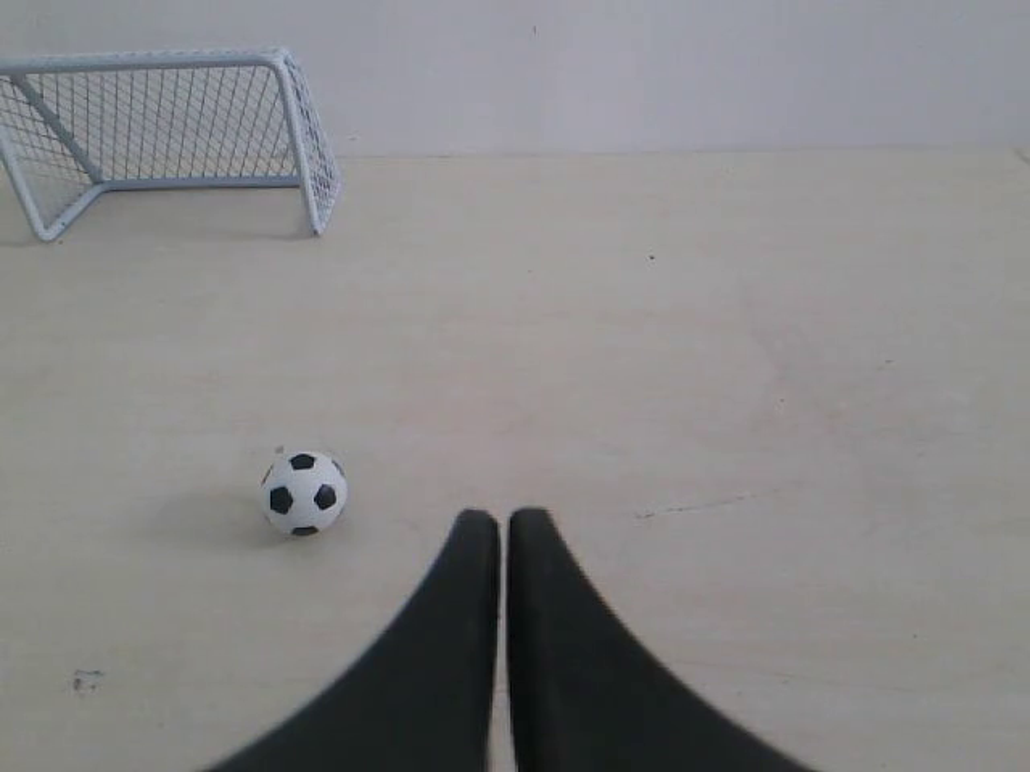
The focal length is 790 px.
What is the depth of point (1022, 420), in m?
0.385
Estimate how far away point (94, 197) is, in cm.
64.0
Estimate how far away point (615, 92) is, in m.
0.636
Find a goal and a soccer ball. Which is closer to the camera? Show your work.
Goal: pixel (173, 119), depth ≈ 65.4 cm
Soccer ball: pixel (306, 483), depth ≈ 32.7 cm
Depths: 32.7 < 65.4
Closer: soccer ball
